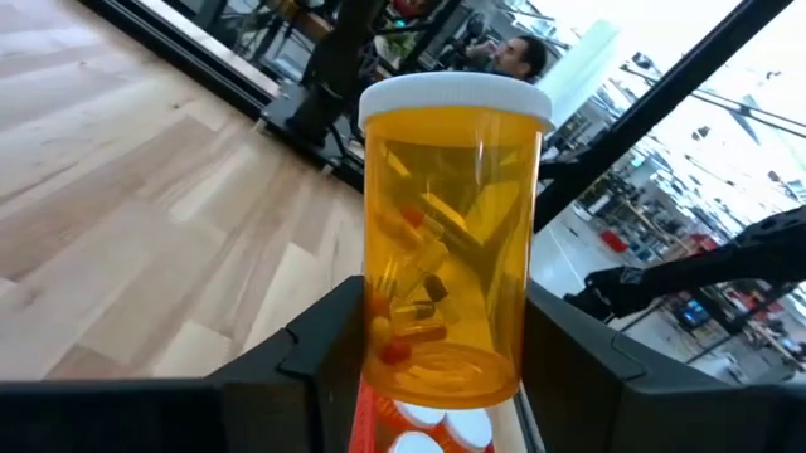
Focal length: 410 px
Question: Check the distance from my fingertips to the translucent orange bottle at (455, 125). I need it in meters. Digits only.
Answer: 0.048

